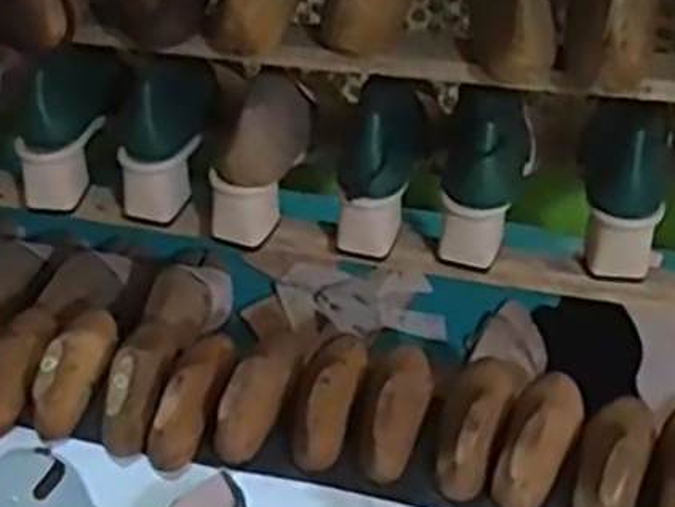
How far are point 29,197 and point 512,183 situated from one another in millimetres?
412

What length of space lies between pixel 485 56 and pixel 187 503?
385 mm

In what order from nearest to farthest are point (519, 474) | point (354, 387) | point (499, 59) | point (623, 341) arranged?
point (499, 59) → point (519, 474) → point (354, 387) → point (623, 341)

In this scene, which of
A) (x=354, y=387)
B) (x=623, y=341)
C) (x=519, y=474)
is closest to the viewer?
(x=519, y=474)

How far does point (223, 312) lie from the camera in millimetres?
1074

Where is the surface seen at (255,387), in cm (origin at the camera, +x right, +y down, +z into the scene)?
(-6.7, 10.9, 80.5)

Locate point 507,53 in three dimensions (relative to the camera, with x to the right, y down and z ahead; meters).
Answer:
(0.109, -0.128, 0.630)

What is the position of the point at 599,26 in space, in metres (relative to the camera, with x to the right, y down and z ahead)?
(0.162, -0.141, 0.613)

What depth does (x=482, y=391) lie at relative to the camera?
79.1 centimetres

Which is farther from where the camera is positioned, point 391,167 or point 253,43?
point 391,167

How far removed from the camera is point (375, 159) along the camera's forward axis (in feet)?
2.478

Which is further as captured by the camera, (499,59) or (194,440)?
(194,440)

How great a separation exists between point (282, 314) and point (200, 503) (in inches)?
15.59

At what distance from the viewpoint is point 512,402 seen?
2.642 ft

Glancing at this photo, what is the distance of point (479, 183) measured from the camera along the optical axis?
29.66 inches

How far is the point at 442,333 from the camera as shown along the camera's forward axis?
3.579ft

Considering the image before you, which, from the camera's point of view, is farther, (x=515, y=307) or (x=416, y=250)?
(x=515, y=307)

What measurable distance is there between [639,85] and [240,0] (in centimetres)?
26.9

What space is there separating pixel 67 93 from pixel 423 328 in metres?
0.475

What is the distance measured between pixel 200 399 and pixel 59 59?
302mm

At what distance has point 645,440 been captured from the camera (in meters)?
0.775

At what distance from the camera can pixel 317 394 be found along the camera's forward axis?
0.777 m

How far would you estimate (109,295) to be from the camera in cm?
105.1
